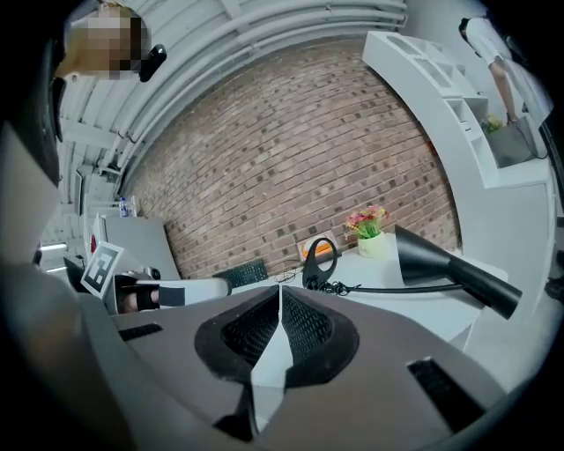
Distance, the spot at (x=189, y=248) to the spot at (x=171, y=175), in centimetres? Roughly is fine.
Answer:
Best guess: 68 cm.
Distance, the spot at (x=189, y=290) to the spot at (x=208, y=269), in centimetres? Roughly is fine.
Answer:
Best guess: 95 cm.
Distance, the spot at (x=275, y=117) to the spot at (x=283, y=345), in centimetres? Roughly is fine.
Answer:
Best guess: 109 cm.
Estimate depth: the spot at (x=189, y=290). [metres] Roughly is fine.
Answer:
Close to 0.12 m.
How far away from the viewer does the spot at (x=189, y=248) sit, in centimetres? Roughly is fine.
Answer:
Somewhere near 94 cm.
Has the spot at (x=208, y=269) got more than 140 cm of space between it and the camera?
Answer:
no
